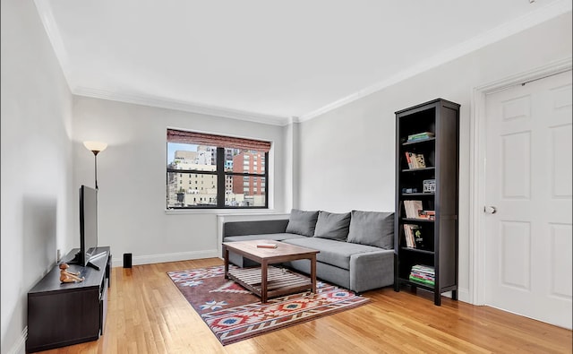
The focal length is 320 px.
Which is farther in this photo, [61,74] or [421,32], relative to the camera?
[61,74]

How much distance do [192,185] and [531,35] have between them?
446cm

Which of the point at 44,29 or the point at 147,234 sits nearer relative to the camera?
the point at 44,29

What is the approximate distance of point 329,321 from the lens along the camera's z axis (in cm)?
249

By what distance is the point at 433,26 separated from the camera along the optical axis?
2676mm

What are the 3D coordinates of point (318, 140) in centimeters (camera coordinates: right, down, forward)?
(51, -59, 521)

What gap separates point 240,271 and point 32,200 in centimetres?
235

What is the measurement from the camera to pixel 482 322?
240 cm

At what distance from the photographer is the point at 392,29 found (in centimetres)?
272

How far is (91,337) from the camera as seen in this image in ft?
7.01

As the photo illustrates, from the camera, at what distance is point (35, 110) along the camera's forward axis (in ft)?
7.43

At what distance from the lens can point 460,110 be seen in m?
3.03

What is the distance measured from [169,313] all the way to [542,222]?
2699mm

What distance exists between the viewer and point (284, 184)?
19.2 feet

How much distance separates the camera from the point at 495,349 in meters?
2.00

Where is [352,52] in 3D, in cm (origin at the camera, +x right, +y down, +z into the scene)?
(64, -122, 316)

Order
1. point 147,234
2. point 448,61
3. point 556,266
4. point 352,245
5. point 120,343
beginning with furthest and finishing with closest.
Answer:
point 147,234
point 352,245
point 448,61
point 120,343
point 556,266

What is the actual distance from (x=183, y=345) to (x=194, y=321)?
1.31ft

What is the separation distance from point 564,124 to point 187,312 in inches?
108

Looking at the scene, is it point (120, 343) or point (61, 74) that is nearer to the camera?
point (120, 343)

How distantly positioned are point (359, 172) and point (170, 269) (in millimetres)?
2781

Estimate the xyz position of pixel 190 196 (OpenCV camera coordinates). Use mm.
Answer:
(-1525, 312, 5117)

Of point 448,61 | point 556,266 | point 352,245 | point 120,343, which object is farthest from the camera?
point 352,245
